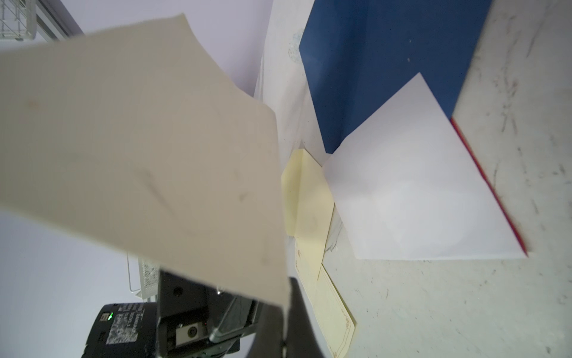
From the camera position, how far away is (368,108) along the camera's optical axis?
0.202 metres

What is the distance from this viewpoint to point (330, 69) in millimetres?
215

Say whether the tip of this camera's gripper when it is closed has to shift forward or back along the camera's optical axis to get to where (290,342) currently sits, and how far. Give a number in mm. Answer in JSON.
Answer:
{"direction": "back", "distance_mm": 35}

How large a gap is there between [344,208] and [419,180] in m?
0.115

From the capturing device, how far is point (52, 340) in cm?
52.7

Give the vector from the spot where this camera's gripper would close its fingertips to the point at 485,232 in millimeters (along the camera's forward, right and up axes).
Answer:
(32, 129, 16)

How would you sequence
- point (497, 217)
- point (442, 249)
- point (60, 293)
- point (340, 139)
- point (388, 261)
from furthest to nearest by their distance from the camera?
point (60, 293) → point (340, 139) → point (388, 261) → point (442, 249) → point (497, 217)

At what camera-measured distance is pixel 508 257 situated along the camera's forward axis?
0.120 metres

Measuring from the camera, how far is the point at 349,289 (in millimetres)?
292

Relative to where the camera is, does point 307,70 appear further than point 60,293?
No

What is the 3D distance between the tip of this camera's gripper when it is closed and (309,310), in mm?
461

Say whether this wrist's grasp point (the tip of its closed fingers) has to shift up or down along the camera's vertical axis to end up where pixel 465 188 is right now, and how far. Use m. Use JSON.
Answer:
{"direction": "up", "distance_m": 0.042}

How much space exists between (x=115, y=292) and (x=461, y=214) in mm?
804

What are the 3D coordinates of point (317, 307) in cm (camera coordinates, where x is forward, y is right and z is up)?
(42.0, 7.4, -26.0)

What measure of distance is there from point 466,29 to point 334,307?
375 millimetres

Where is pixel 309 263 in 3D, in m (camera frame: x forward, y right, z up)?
(0.422, 0.057, -0.174)

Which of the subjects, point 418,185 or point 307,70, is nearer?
point 418,185

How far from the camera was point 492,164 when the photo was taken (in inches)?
4.78

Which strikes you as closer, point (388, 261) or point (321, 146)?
point (388, 261)

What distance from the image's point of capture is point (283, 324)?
0.068 meters

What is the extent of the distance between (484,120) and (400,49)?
8.0 cm

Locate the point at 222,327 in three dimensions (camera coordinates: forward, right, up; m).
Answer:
(0.123, -0.037, -0.087)

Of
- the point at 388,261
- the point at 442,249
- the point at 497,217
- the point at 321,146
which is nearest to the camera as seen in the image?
the point at 497,217

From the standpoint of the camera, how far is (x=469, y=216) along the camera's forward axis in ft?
0.443

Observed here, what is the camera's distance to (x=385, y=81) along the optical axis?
0.178 meters

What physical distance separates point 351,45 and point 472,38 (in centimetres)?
10.8

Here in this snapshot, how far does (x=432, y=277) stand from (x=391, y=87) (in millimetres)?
155
